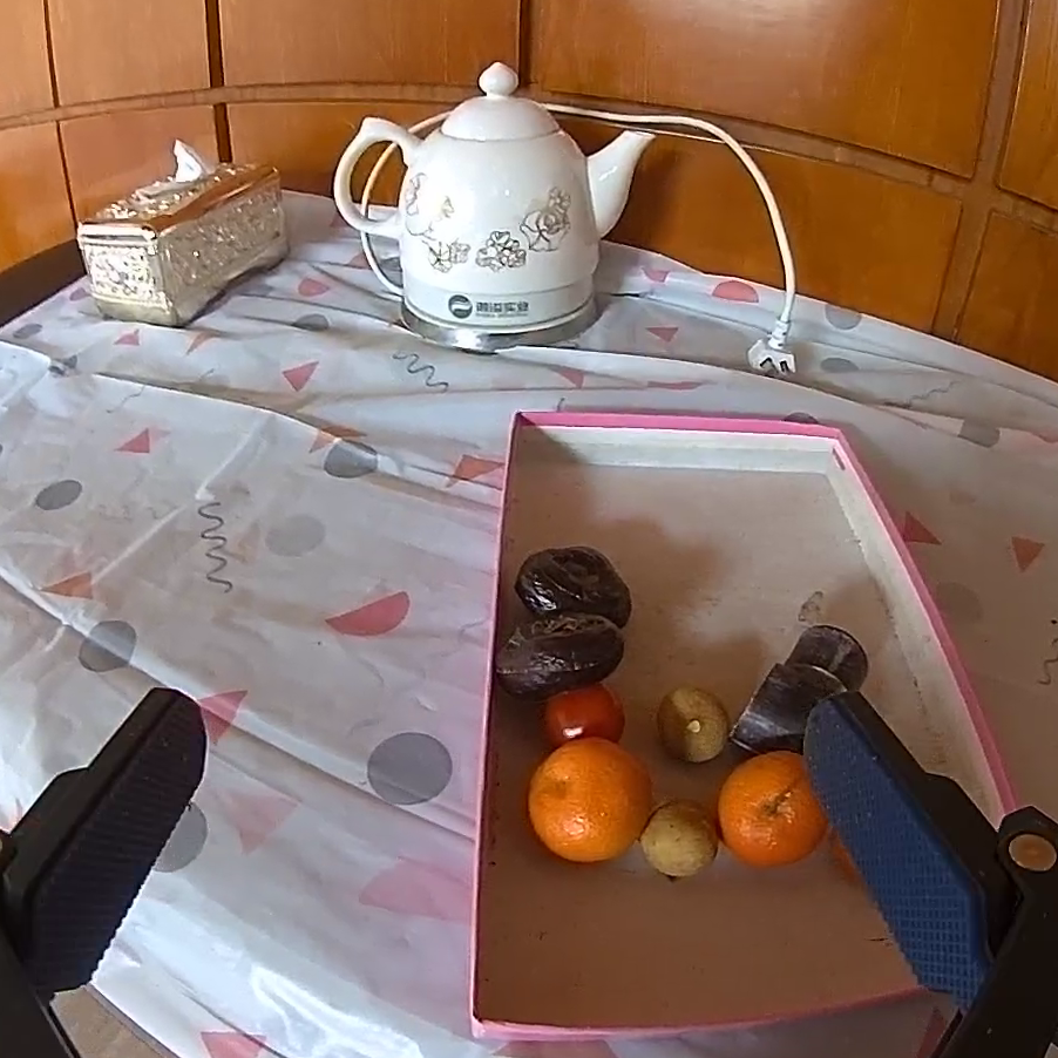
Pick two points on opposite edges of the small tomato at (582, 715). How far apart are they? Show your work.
Actual span ≈ 2.8 cm
Edges: (542, 719), (622, 712)
Apparent span = sqrt((622 - 542)^2 + (719 - 712)^2) = 80 px
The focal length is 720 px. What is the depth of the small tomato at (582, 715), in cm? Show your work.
Depth = focal length * actual span / apparent span = 720 * 2.8 / 80 = 25.2 cm
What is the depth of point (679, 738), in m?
0.238
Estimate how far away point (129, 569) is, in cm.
32.3
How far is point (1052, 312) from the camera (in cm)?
44.1
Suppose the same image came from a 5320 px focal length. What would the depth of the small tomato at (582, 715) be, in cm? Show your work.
Depth = focal length * actual span / apparent span = 5320 * 2.8 / 80 = 186.2 cm
